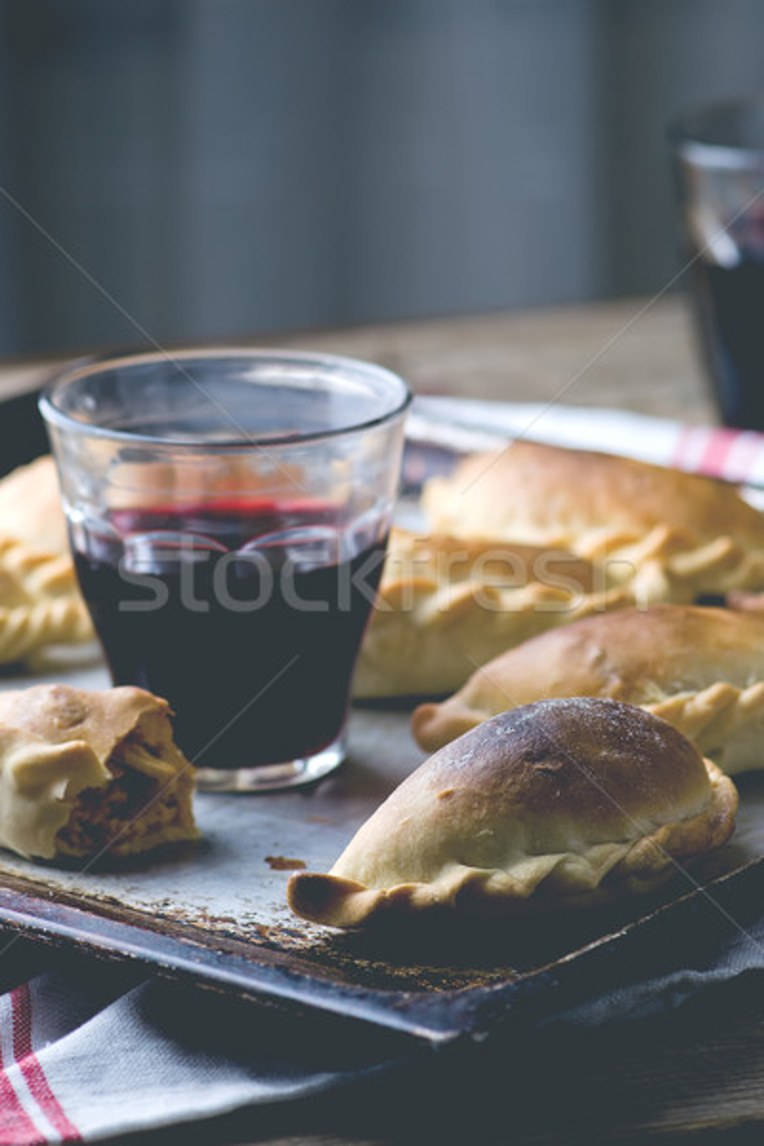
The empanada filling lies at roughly 58.5 centimeters from the camera.
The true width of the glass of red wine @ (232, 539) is 7.8 centimeters.
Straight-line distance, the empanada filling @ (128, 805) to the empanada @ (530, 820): 10.1 centimeters.
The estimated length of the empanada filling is 3.6 centimeters.
